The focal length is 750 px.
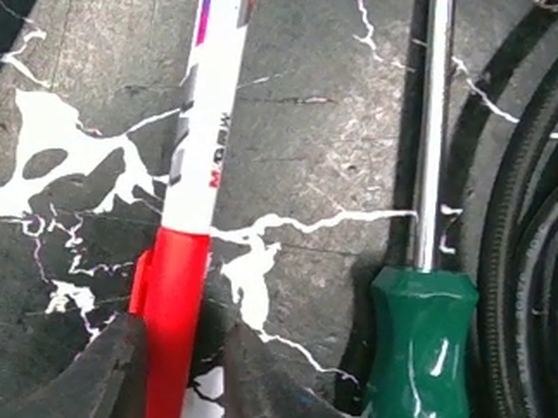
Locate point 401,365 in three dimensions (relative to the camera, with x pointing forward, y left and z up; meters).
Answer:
(0.149, -0.024, -0.031)

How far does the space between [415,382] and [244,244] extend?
0.044 meters

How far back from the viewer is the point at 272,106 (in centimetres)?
15.7

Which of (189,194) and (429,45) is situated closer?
(189,194)

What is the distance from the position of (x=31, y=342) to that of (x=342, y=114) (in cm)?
8.1

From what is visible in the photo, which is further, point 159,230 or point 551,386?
point 551,386

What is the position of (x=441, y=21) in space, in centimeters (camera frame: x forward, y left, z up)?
(15.6, -3.2, 3.7)

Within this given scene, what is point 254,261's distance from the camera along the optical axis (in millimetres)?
159

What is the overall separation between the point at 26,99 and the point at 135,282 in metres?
0.043

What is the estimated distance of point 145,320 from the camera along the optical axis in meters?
0.138

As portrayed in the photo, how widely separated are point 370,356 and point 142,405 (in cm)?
5.6

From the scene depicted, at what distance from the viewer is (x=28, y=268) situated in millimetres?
150

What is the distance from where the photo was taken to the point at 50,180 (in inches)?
5.90

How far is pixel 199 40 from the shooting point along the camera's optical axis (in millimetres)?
139

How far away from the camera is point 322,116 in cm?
15.9

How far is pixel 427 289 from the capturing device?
148mm

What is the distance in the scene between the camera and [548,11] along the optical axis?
166mm

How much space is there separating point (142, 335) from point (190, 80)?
0.158ft

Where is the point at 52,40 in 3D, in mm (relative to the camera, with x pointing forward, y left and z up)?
(147, 46, 34)

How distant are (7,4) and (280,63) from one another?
5.6 cm

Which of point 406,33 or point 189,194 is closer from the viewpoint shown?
point 189,194
